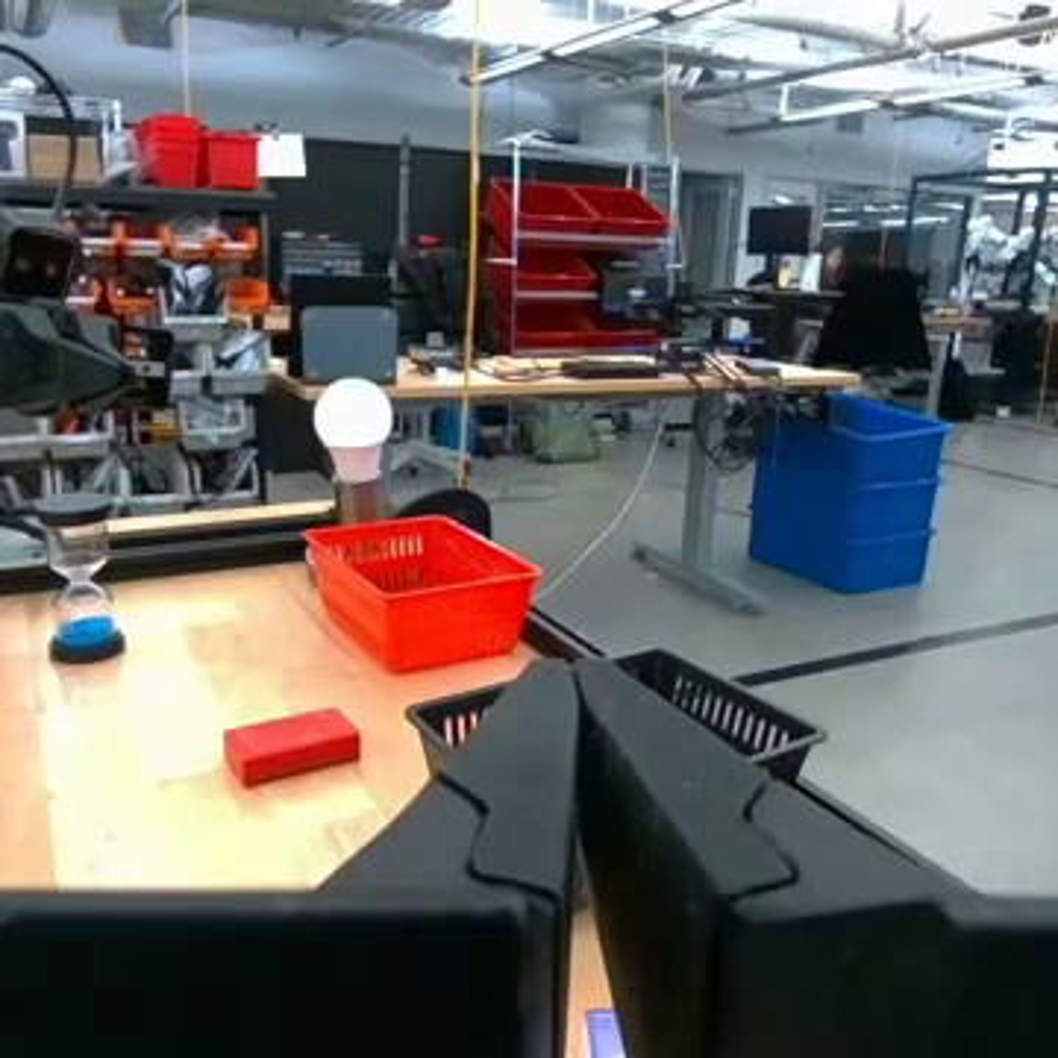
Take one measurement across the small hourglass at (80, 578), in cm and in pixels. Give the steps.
True size ≈ 10.2 cm
Edge pixels: (72, 496), (89, 660)
Size in the image = √((89 - 72)² + (660 - 496)²) = 165 px
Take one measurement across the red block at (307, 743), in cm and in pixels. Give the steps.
True size ≈ 6.4 cm
Edge pixels: (226, 761), (355, 733)
Size in the image = √((355 - 226)² + (761 - 733)²) = 132 px
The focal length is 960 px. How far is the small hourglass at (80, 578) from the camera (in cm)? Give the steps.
Depth = focal length × true size / size in the image = 960 × 10.2 / 165 = 59.3 cm
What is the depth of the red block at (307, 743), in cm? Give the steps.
Depth = focal length × true size / size in the image = 960 × 6.4 / 132 = 46.5 cm
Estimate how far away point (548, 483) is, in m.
4.516
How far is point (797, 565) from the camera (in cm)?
333.5
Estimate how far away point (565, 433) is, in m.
4.925
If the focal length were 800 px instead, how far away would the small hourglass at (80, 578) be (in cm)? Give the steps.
Depth = focal length × true size / size in the image = 800 × 10.2 / 165 = 49.5 cm
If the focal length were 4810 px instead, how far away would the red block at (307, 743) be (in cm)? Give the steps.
Depth = focal length × true size / size in the image = 4810 × 6.4 / 132 = 233.2 cm
